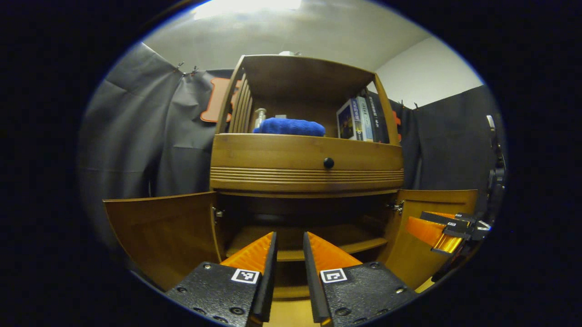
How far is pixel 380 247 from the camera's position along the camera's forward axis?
358mm

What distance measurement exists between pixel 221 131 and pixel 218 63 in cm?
90.3

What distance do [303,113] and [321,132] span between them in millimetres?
419

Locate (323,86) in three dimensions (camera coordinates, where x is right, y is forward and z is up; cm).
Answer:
(15.6, 59.9, 42.5)

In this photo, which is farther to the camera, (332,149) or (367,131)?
(367,131)

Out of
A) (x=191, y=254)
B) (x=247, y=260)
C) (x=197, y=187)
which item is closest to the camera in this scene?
(x=247, y=260)

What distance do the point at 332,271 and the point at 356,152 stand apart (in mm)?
321

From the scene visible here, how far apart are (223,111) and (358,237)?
63.5cm

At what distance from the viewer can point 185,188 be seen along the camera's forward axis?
526 millimetres

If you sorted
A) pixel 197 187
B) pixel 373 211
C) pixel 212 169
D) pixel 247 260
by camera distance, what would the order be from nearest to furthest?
pixel 247 260 → pixel 212 169 → pixel 373 211 → pixel 197 187

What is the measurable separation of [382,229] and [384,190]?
0.602 ft

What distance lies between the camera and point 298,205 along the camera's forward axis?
619 mm

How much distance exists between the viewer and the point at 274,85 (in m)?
0.613

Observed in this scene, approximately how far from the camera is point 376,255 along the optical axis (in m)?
0.368

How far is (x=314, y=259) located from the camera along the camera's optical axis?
0.084 meters

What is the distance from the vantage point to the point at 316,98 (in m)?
0.709

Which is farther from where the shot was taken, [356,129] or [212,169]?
[356,129]

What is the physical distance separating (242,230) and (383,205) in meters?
0.535

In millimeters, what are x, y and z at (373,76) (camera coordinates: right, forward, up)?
(363, 445, 435)

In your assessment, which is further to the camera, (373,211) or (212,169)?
(373,211)

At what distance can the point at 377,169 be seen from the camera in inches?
13.03

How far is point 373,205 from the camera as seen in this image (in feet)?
1.514

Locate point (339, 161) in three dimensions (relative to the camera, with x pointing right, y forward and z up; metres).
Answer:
(0.113, 0.324, 0.009)
